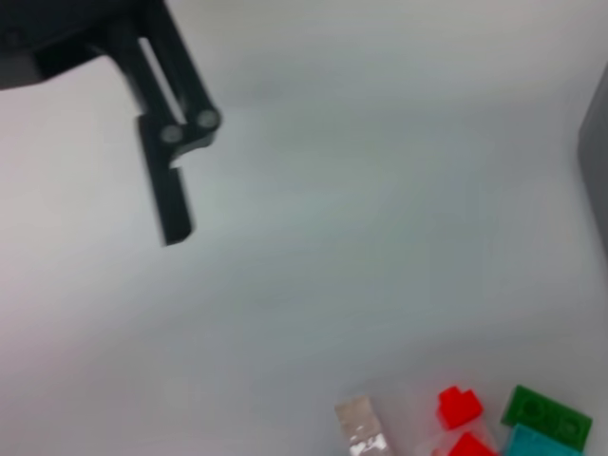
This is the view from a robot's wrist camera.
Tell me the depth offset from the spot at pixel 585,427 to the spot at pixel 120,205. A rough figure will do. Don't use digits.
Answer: nine centimetres
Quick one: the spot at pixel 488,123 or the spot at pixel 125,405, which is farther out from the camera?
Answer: the spot at pixel 488,123
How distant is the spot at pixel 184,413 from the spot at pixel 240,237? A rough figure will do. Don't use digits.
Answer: nine centimetres
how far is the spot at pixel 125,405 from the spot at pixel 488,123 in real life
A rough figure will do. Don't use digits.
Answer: twenty-three centimetres
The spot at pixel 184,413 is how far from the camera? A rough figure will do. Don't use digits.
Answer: twenty-seven centimetres
